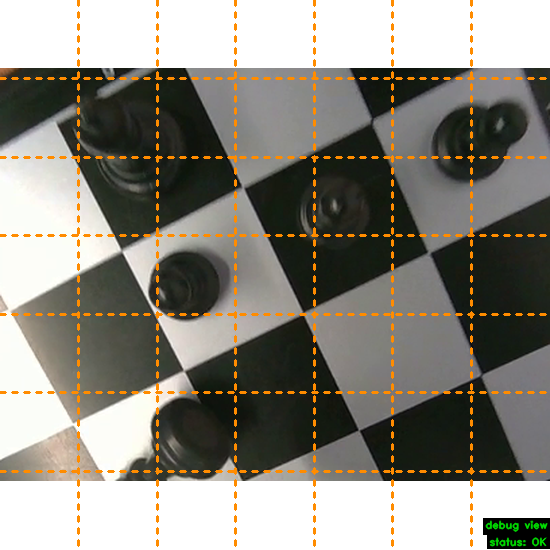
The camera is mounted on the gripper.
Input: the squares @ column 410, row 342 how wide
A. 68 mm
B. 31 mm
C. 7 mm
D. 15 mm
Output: B
